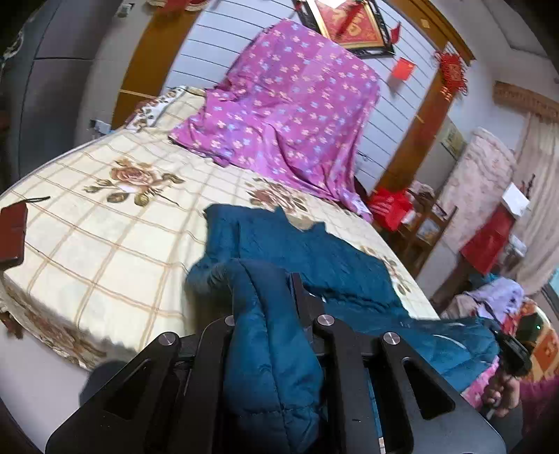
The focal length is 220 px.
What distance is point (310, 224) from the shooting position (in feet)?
2.560

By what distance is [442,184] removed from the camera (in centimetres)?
168.6

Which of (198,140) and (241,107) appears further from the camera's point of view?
(241,107)

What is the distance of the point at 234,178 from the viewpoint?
2.663 feet

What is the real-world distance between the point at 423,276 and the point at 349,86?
1.657m

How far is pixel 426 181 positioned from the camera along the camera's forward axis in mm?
1654

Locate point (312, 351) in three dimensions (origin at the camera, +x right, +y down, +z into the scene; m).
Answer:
(0.013, 0.046, 0.071)

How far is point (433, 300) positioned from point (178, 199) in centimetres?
226.0

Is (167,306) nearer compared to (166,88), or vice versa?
(167,306)

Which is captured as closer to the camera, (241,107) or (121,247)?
(121,247)

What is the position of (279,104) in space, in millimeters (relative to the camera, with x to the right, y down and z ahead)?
(15, -740, 1136)

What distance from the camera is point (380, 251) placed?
0.905 meters

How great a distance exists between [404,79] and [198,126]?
146.1cm

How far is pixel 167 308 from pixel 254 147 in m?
0.927

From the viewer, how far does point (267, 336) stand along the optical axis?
77mm

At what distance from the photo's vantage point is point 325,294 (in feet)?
1.238

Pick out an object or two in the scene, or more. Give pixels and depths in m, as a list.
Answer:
- bed (104, 244): 0.294 m
- purple flowered cloth (289, 115): 1.171 m
- teal padded jacket (314, 251): 0.479 m

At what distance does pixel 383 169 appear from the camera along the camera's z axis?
5.151 feet
